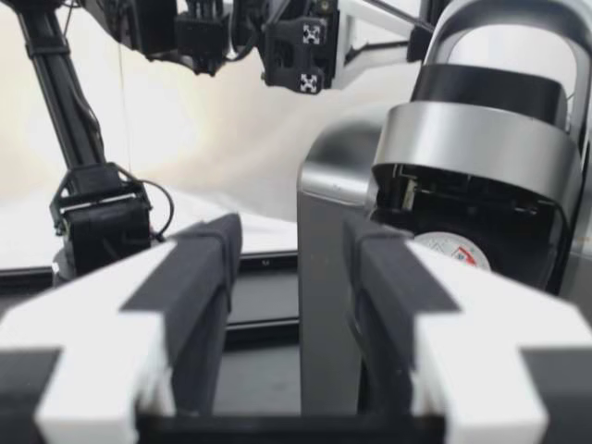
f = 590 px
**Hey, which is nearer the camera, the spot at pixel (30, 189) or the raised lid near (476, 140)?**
the raised lid near (476, 140)

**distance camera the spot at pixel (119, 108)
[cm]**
about 95.3 centimetres

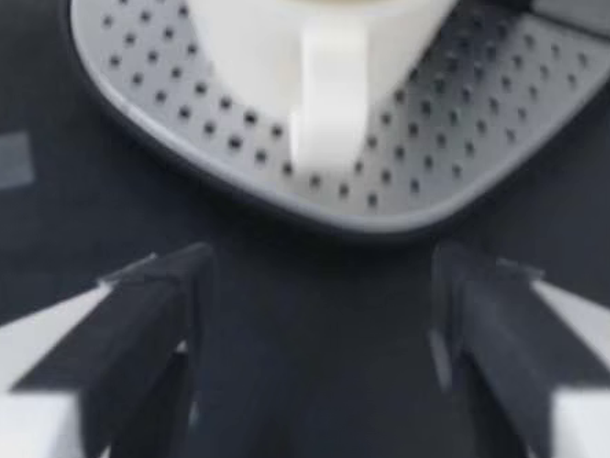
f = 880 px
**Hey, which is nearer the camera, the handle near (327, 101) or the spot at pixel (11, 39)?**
the handle near (327, 101)

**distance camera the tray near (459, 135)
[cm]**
about 27.3 centimetres

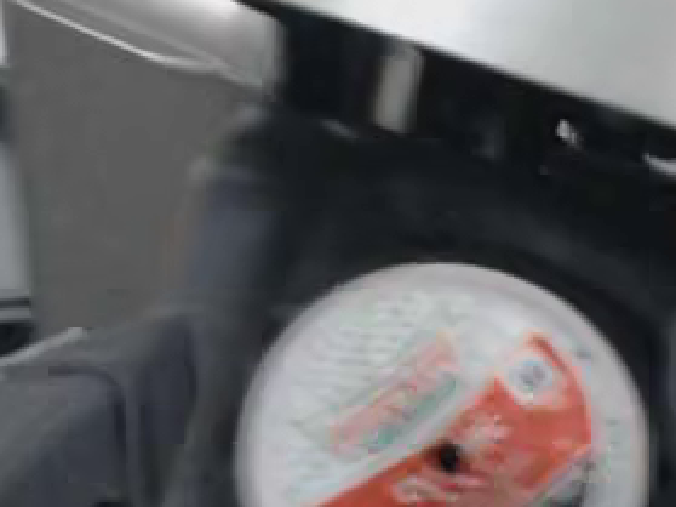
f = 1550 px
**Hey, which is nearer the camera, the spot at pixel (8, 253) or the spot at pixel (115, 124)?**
the spot at pixel (115, 124)

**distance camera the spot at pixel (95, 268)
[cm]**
about 30.6 centimetres

